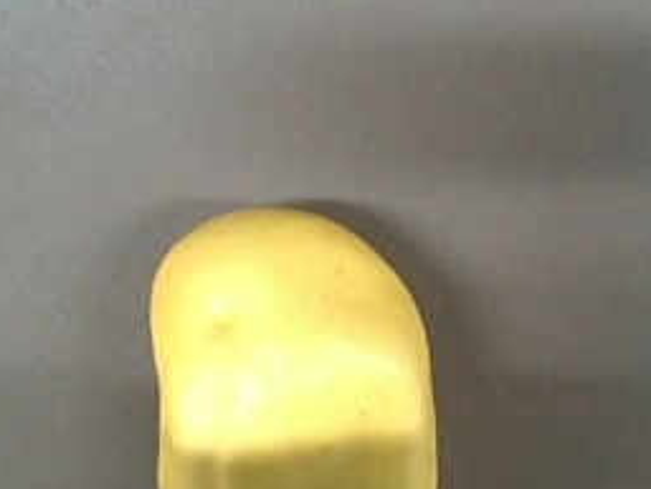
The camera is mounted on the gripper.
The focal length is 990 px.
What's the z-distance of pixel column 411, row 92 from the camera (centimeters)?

20.6 cm.

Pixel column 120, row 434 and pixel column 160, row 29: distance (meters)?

0.091 m.

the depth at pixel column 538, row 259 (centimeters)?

21.2 cm.

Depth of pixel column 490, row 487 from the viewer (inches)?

8.8 in.

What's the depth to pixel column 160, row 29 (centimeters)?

20.6 cm.

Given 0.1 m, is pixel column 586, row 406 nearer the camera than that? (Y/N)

N.

